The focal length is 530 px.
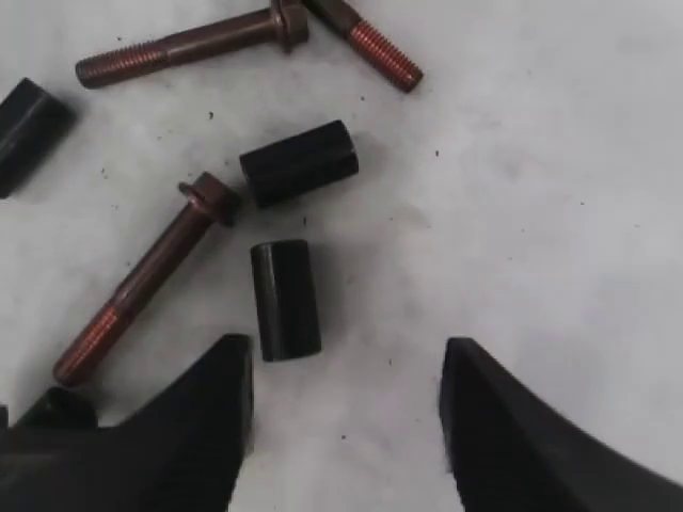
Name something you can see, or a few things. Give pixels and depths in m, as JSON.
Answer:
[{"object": "bolt", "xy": [144, 282], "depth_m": 0.159}, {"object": "counter", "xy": [534, 213], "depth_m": 0.176}, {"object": "black sleeve", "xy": [285, 300], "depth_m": 0.156}]

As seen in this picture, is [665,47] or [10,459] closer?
[10,459]

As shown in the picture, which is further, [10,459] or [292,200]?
[292,200]

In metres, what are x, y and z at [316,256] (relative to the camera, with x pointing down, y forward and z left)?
(0.008, 0.172, 0.009)

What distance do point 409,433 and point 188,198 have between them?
99mm

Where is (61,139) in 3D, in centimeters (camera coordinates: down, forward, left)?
(-3.1, 17.5, 9.2)

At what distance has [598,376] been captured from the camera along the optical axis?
0.555 feet

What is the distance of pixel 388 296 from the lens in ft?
0.561

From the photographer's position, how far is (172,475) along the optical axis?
0.223 ft

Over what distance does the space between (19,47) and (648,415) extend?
238mm

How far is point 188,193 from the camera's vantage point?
0.518 feet

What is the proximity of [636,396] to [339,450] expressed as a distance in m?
0.096

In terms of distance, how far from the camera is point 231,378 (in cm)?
9.7

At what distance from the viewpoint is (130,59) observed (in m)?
0.171

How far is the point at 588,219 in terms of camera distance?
17.6 cm

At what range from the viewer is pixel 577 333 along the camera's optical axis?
0.560 ft

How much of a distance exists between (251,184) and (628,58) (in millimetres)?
136
